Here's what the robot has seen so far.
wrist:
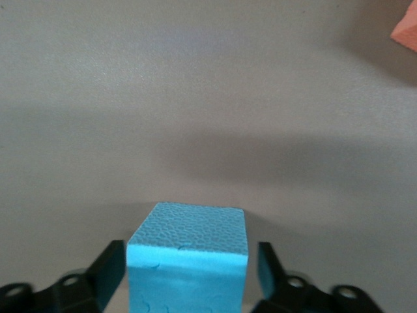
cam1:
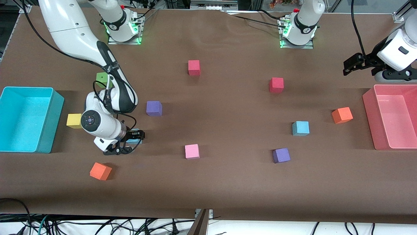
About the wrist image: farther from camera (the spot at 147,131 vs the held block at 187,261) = the spot at 147,131
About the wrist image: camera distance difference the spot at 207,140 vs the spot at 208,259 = 50 mm
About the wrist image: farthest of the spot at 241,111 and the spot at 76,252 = the spot at 76,252
